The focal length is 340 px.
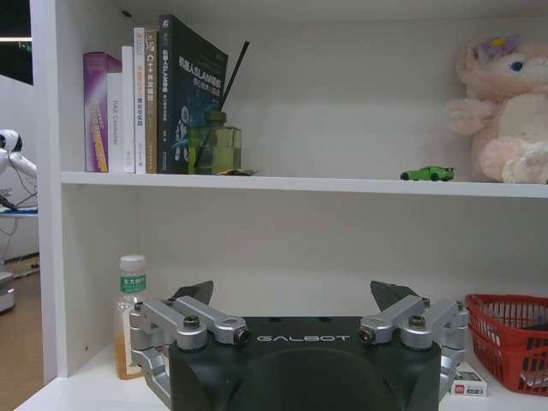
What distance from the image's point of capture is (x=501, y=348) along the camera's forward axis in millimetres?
559

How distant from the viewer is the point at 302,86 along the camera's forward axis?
0.706 meters

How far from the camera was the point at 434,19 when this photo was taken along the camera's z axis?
657mm

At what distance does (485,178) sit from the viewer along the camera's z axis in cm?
57.9

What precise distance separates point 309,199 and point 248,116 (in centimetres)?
22.0

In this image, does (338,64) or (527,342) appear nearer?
(527,342)

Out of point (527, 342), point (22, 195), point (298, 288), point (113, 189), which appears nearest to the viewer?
point (527, 342)

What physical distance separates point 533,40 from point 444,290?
52.1 cm

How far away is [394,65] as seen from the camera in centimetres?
68.0

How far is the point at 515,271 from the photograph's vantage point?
693mm

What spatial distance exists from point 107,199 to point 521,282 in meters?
0.856

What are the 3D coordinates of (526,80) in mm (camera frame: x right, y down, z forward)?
(420, -219, 560)

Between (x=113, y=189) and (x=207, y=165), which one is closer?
(x=207, y=165)

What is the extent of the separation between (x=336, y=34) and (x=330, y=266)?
0.486 meters

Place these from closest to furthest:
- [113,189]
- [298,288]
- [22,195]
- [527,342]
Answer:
[527,342], [113,189], [298,288], [22,195]

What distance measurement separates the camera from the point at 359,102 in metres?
0.696

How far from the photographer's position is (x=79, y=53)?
1.838 feet

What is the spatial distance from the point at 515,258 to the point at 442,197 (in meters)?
0.196

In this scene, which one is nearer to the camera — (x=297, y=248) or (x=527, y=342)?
(x=527, y=342)

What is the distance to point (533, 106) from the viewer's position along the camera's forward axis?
55.6 centimetres

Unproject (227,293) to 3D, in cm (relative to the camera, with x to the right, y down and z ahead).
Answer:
(-10.9, 18.8, 76.8)

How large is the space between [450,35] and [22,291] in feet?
12.239

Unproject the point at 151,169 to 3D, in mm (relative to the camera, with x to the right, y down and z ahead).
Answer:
(-209, -68, 566)
